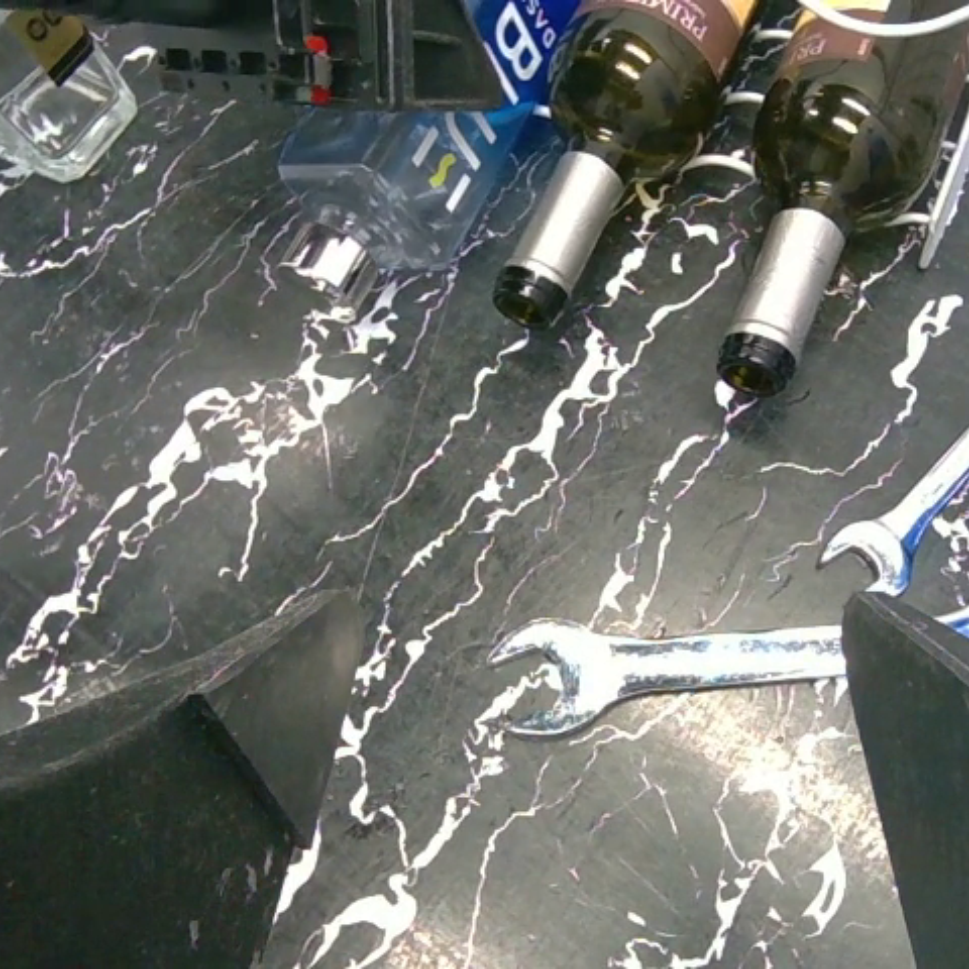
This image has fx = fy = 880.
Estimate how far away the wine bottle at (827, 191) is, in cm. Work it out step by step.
Real size ≈ 5.9 cm
Edge pixels: (755, 164), (895, 217)
Apparent size = √((895 - 755)² + (217 - 164)²) = 150 px
Depth = focal length × real size / apparent size = 880 × 5.9 / 150 = 34.6 cm
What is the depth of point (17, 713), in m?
0.34
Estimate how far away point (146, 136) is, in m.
0.44
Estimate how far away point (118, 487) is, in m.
0.37
